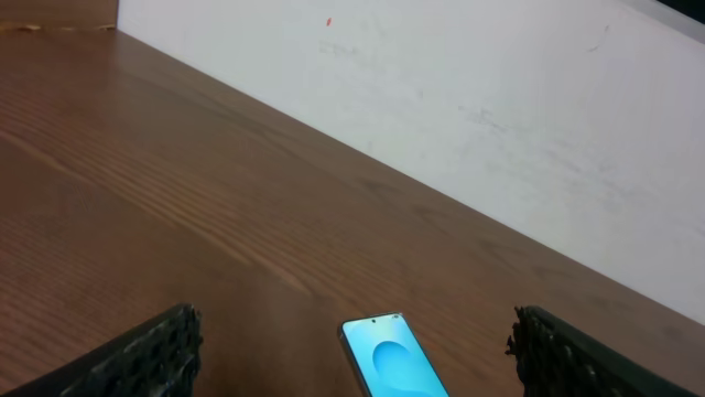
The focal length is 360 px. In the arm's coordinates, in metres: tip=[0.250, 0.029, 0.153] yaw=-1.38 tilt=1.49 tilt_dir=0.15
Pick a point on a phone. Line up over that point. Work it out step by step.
Phone: at (388, 357)
Spot straight below the gripper: below the image
Error right in the image ≈ 0.099 m
Error up in the image ≈ 0.117 m
Image right, in the arm's axes = (cos(yaw), sin(yaw)) = (cos(-1.38), sin(-1.38)) = (0.190, -0.982)
Image up, in the arm's axes = (-sin(yaw), cos(yaw)) = (0.982, 0.190)
Move = error right · image right + error up · image up = 0.099 · (0.190, -0.982) + 0.117 · (0.982, 0.190) = (0.134, -0.075) m
New position = tip + move = (0.250, 0.029) + (0.134, -0.075) = (0.384, -0.046) m
Distance to move = √(0.134² + (-0.075)²) = 0.154 m
Lined up to begin with (within 0.02 m)? 0.154 ≥ 0.02, so no
